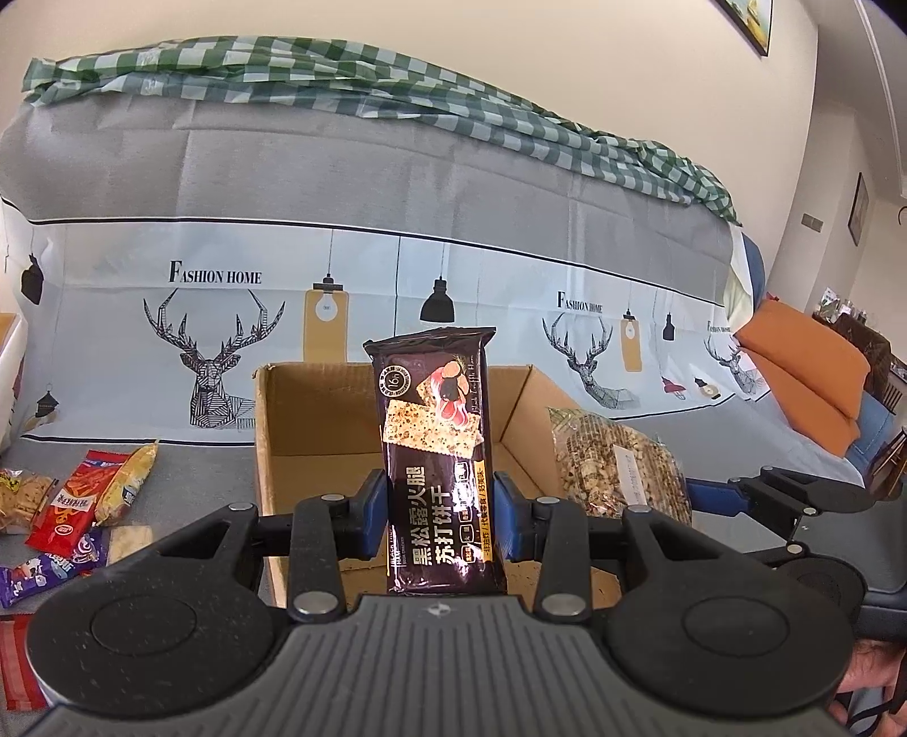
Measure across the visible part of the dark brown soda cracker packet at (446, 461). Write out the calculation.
Actual span: about 3.8 cm
Edge pixels: (384, 464), (490, 459)
Apparent span = sqrt((490 - 384)^2 + (464 - 459)^2) = 106 px
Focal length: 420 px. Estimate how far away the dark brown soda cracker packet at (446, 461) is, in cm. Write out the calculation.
Distance from the camera = focal length * actual span / apparent span = 420 * 3.8 / 106 = 15.1 cm
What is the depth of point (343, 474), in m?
0.390
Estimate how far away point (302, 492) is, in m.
0.354
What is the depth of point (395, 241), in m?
0.583
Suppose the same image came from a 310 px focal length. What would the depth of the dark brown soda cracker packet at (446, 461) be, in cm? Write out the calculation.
Distance from the camera = focal length * actual span / apparent span = 310 * 3.8 / 106 = 11.1 cm
